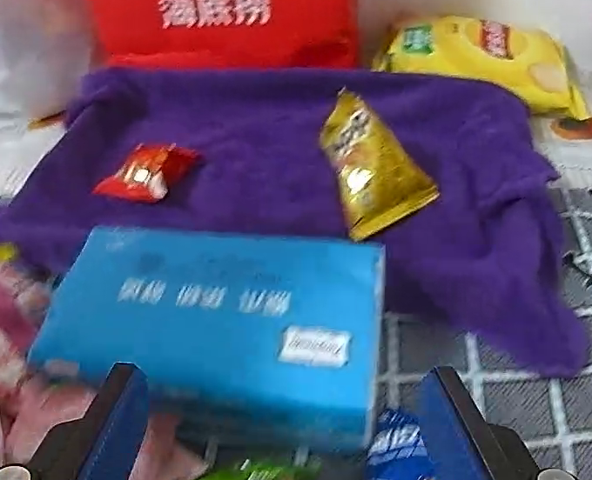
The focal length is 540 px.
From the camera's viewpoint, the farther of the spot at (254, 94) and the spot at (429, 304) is the spot at (254, 94).
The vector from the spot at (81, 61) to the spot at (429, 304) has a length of 39 centimeters.
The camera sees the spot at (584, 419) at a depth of 23 centimeters.
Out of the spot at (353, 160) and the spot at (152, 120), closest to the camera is the spot at (353, 160).
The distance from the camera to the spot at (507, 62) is 42 centimeters.
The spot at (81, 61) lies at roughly 47 centimeters from the camera.
